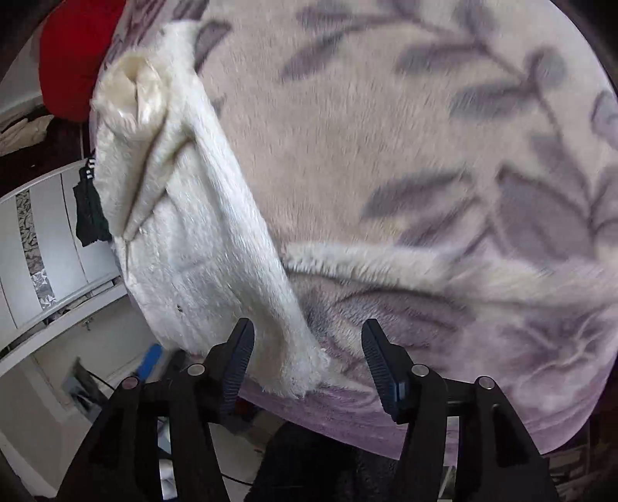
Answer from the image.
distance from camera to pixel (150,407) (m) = 0.062
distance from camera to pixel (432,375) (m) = 0.074
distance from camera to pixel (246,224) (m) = 0.194
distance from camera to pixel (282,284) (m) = 0.205
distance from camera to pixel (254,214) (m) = 0.196
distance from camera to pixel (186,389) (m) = 0.068
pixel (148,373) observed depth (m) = 0.199
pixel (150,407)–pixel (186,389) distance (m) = 0.019
